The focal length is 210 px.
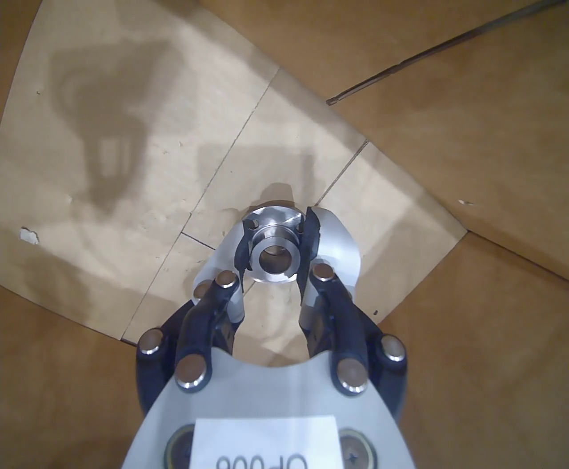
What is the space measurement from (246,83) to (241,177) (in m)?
0.049

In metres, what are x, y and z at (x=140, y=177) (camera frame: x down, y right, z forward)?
(-0.029, -0.076, 0.121)

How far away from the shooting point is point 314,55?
0.076 metres

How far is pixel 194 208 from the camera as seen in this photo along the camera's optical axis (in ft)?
0.429

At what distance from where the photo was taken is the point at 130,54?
0.320ft

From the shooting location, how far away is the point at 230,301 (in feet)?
0.267

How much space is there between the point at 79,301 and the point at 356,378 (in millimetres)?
189

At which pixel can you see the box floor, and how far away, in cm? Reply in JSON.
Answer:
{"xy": [134, 177], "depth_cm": 12.1}

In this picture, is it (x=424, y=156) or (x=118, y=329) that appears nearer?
(x=424, y=156)

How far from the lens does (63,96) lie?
0.102 meters

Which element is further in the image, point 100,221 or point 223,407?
point 100,221

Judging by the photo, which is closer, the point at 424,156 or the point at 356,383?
the point at 356,383

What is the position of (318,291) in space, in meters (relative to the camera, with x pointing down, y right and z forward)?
(0.024, 0.017, 0.081)

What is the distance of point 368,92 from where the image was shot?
0.076 metres

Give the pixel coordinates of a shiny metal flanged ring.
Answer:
[272,259]

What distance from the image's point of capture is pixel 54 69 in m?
0.096

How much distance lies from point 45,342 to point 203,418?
16.5cm

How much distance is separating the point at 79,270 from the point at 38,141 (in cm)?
8.3

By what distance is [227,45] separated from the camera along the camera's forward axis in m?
0.099
